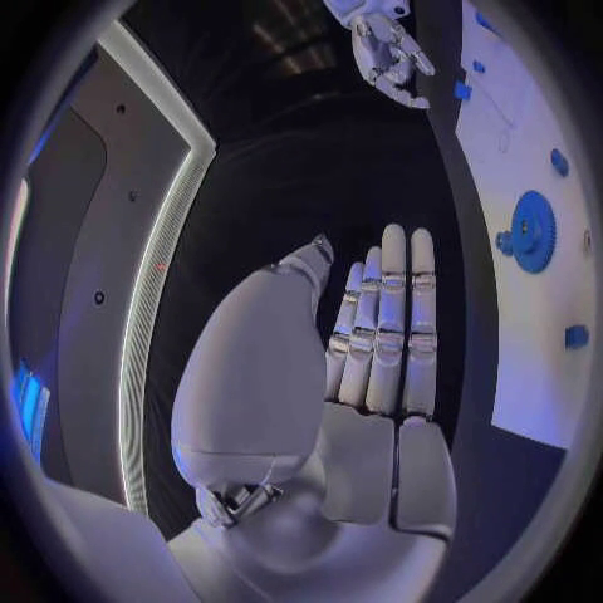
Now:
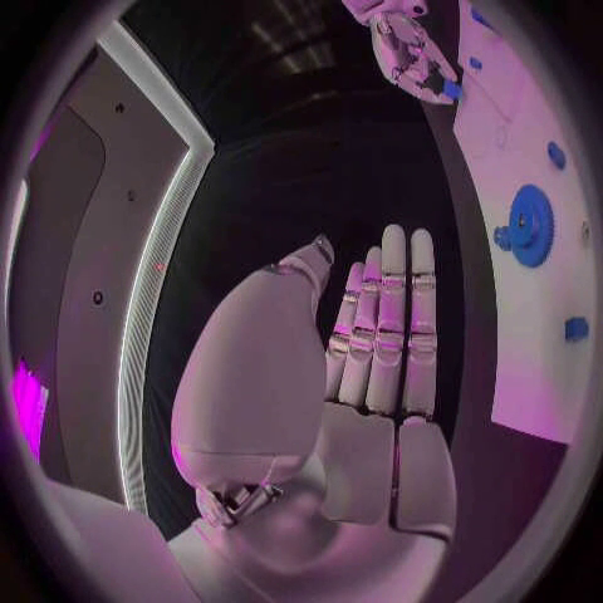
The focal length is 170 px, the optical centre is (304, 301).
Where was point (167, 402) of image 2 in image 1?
[168, 403]
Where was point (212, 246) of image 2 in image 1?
[213, 247]
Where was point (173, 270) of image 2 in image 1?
[174, 271]
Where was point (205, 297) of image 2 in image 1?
[206, 297]
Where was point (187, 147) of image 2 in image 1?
[189, 148]
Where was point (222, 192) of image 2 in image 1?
[223, 193]
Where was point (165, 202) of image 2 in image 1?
[166, 203]
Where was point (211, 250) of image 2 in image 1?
[212, 251]
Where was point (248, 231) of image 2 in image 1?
[248, 232]
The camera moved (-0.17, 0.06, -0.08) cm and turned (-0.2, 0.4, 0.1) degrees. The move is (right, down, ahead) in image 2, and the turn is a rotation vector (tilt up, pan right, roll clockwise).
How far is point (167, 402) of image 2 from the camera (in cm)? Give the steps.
Match in image 1: (168, 403)
Lens distortion: too large to triangulate
Depth ~ 61.7 cm
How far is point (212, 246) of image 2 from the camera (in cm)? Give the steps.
Match in image 1: (213, 247)
Lens distortion: too large to triangulate
Depth ~ 73.5 cm
